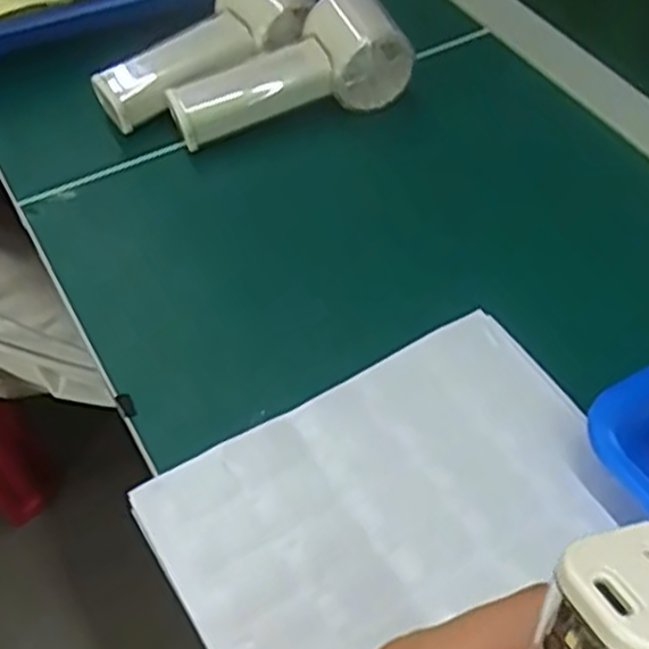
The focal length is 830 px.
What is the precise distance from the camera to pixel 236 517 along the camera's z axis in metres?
0.365

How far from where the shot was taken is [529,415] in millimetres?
382

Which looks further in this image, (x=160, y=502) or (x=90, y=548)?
(x=90, y=548)

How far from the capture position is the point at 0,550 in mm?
1122

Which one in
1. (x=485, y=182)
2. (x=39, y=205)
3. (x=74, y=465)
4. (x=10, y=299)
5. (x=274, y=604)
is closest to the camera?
(x=274, y=604)

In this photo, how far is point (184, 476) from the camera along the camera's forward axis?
1.237 feet

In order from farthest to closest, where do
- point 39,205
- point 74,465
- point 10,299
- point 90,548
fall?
1. point 74,465
2. point 90,548
3. point 10,299
4. point 39,205

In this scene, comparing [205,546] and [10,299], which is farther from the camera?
[10,299]

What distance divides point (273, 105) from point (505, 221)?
19.3cm

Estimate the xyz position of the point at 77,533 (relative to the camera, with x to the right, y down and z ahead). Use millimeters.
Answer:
(-333, 282, 1115)

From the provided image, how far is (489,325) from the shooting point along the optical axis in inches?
16.52

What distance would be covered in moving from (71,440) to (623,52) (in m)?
0.979

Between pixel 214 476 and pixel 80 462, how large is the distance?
3.192 ft

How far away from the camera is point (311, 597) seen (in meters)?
0.347

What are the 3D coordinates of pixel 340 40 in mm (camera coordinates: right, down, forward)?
(10, -178, 522)

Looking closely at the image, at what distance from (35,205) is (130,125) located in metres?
0.078

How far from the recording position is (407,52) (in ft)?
1.705

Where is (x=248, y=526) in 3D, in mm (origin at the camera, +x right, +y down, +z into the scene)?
(-33, 89, 362)

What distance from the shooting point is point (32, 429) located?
120.4 centimetres

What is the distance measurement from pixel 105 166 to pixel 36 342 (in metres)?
0.401

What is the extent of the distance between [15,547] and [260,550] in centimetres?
88.4

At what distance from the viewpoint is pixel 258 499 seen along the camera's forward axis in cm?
37.0

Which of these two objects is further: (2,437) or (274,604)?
(2,437)
